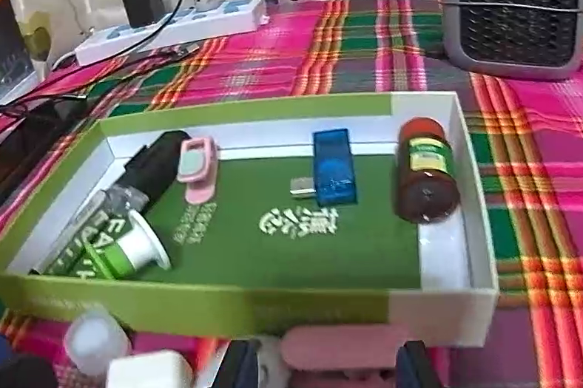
From the camera's view, the pink clip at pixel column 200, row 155 is on which side of the brown bottle at pixel column 426, row 188: left or right?
left
After a left-right flip of the image, is the brown bottle at pixel column 426, row 188 to the left or right of the pink clip?
left
Moving the shallow green-and-white box at pixel column 450, row 309 the least distance sideways to touch a side border, which border, right or left, would it touch?
right
